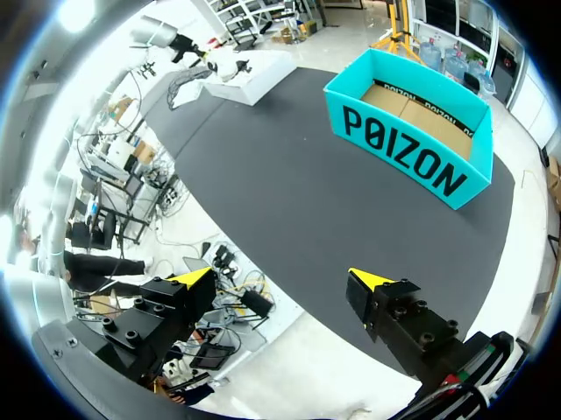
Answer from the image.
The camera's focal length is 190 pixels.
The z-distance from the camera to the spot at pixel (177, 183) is 187 centimetres.
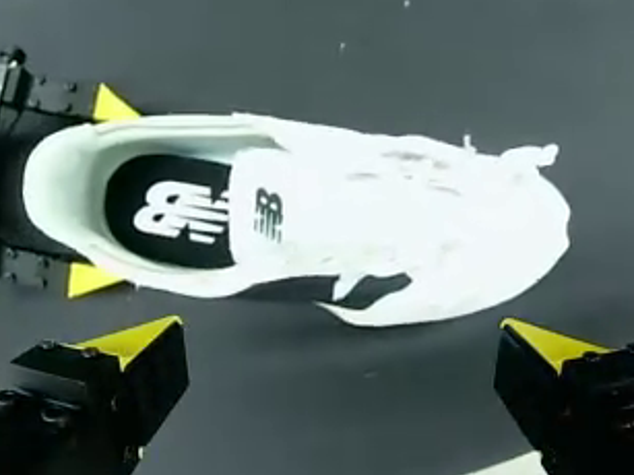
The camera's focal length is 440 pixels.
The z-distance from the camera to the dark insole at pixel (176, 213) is 22 centimetres.
